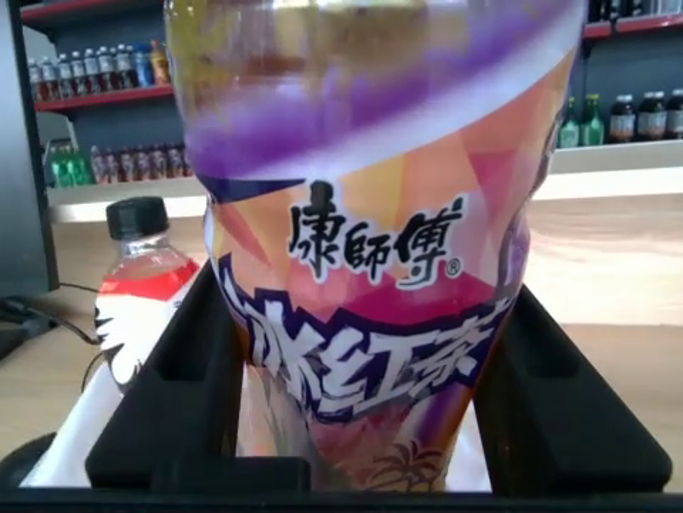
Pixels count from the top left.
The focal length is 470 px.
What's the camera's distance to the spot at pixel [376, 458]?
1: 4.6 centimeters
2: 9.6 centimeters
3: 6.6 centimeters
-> 2
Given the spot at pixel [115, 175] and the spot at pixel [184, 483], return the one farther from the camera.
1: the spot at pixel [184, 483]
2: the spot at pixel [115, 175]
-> 2
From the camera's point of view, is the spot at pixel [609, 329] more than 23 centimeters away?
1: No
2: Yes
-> 2
